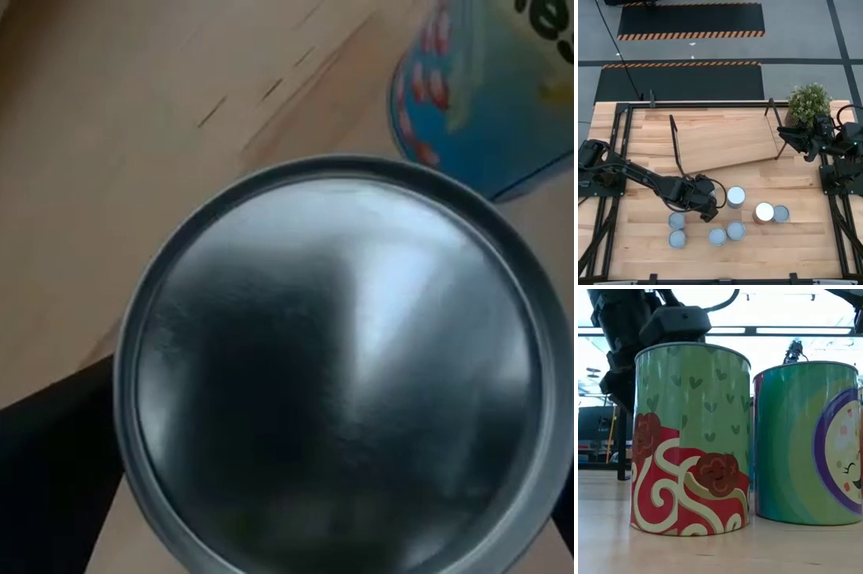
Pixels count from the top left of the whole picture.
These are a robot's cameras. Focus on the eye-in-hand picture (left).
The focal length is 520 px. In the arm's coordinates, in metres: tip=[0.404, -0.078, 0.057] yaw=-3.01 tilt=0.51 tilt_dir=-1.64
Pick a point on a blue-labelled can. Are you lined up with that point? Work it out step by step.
Blue-labelled can: at (518, 88)
Going straight down, the gripper lands at: (330, 381)
Error right in the image ≈ 0.043 m
Error up in the image ≈ 0.066 m
Image right, in the arm's axes = (cos(yaw), sin(yaw)) = (cos(-3.01), sin(-3.01)) = (-0.991, -0.131)
Image up, in the arm's axes = (-sin(yaw), cos(yaw)) = (0.131, -0.991)
Move = error right × image right + error up × image up = 0.043 × (-0.991, -0.131) + 0.066 × (0.131, -0.991) = (-0.034, -0.071) m
Goal = tip + move = (0.404, -0.078) + (-0.034, -0.071) = (0.370, -0.149) m
Length of the move = √((-0.034)² + (-0.071)²) = 0.079 m
Lined up (within 0.02 m)? 0.079 ≥ 0.02, so no
